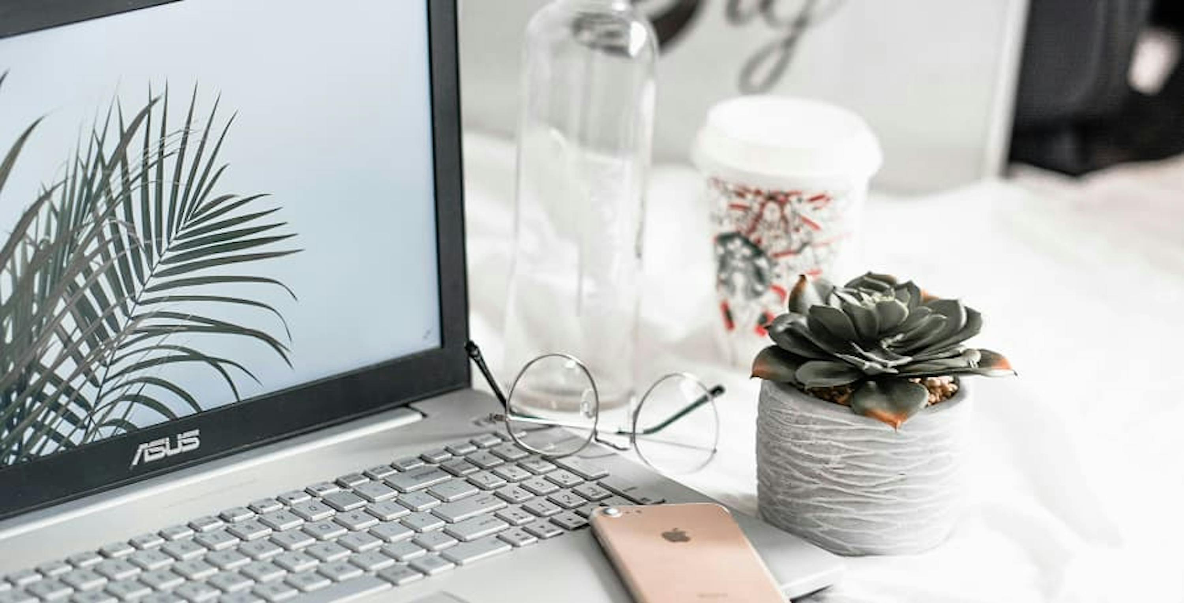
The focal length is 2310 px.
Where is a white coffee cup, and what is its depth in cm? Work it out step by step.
Location: (782, 203)
Edges: (741, 364), (803, 98)
Span in pixels = √((803 - 741)² + (364 - 98)²) = 273 px
True span ≈ 13.6 cm
Depth = focal length × true span / span in pixels = 2310 × 13.6 / 273 = 115.1 cm
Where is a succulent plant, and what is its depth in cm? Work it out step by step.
Location: (873, 344)
Edges: (769, 334), (1005, 358)
Span in pixels = √((1005 - 769)² + (358 - 334)²) = 237 px
True span ≈ 10.0 cm
Depth = focal length × true span / span in pixels = 2310 × 10.0 / 237 = 97.5 cm
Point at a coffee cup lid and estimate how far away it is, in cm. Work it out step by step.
Location: (784, 140)
Edges: (696, 138), (879, 145)
Span in pixels = √((879 - 696)² + (145 - 138)²) = 183 px
True span ≈ 9.1 cm
Depth = focal length × true span / span in pixels = 2310 × 9.1 / 183 = 114.9 cm
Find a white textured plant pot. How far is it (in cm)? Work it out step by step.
Location: (858, 472)
Edges: (757, 455), (963, 491)
Span in pixels = √((963 - 757)² + (491 - 455)²) = 209 px
True span ≈ 8.8 cm
Depth = focal length × true span / span in pixels = 2310 × 8.8 / 209 = 97.3 cm
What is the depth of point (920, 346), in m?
0.969
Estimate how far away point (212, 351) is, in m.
0.970
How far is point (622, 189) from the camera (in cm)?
113.3
